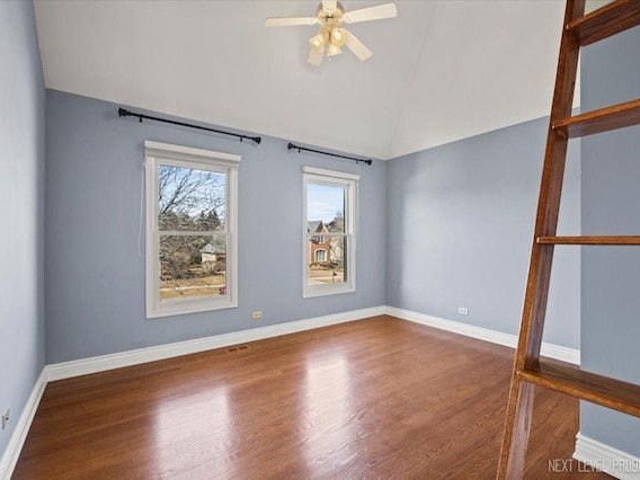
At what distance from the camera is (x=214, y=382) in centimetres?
281

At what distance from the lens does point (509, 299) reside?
3763 mm

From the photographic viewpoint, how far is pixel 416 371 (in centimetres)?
305

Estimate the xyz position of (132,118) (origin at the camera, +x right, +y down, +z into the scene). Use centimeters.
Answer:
(-185, -120, 319)

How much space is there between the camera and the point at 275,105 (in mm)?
3811

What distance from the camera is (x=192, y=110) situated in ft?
11.3

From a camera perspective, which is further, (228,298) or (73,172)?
(228,298)

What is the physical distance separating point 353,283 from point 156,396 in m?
3.06

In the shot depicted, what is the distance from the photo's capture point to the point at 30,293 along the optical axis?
230cm

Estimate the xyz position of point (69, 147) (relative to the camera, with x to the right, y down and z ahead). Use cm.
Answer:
(-226, -84, 292)

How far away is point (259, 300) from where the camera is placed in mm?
4008

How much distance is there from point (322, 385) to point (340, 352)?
826mm

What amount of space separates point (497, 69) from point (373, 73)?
4.43 feet

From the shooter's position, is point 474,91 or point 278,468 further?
point 474,91

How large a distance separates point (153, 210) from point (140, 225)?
8.2 inches

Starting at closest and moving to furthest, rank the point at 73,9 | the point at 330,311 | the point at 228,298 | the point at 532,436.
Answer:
the point at 532,436
the point at 73,9
the point at 228,298
the point at 330,311

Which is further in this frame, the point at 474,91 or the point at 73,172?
the point at 474,91

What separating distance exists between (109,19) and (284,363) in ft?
11.1

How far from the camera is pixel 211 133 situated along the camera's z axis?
12.0 ft

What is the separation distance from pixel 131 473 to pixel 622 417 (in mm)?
2581

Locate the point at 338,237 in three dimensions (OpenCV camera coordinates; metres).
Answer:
(0.29, -0.04, 4.95)

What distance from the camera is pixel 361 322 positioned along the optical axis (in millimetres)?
4765

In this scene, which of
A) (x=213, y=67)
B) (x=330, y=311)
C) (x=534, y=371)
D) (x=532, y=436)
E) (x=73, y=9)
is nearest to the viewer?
(x=534, y=371)
